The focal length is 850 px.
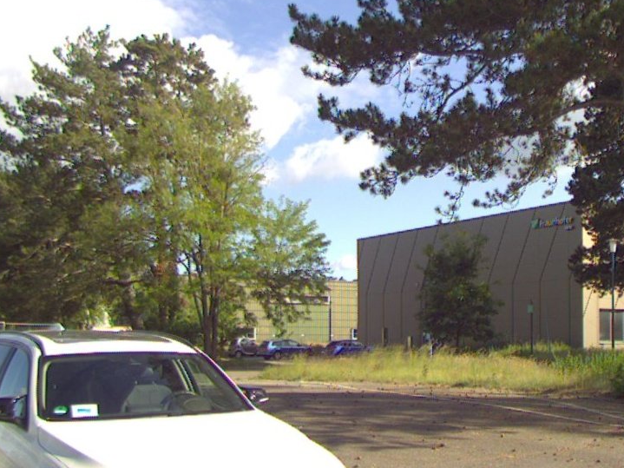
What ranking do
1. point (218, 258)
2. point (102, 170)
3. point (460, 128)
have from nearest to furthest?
point (460, 128) < point (218, 258) < point (102, 170)

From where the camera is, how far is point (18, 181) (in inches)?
1870

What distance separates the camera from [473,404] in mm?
14102

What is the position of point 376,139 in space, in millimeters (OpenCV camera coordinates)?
(1095, -1526, 14616)

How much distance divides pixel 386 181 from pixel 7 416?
565 inches

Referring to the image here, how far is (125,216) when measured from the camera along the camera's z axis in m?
43.3

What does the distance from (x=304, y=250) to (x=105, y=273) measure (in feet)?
52.1

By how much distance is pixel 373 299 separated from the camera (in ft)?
248

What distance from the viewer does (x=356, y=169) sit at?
18785mm

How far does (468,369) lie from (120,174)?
99.4 feet

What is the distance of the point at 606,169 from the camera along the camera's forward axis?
141 feet

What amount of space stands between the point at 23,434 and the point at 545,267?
55.6 m

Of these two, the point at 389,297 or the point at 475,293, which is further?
the point at 389,297

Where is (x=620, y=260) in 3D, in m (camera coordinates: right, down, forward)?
(14.88, 1.18, 40.48)

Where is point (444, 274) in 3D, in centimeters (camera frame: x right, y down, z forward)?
(709, 212, 4533)

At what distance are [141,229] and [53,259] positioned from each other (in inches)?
232

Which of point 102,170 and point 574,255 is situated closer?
point 574,255

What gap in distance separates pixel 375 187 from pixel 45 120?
3419cm

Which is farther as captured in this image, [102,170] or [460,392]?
[102,170]

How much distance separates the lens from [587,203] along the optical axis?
46231mm

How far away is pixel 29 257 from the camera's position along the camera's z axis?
43.7m

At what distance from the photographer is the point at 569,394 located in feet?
52.2

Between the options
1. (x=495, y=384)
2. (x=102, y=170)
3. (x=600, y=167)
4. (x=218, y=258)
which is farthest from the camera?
(x=102, y=170)
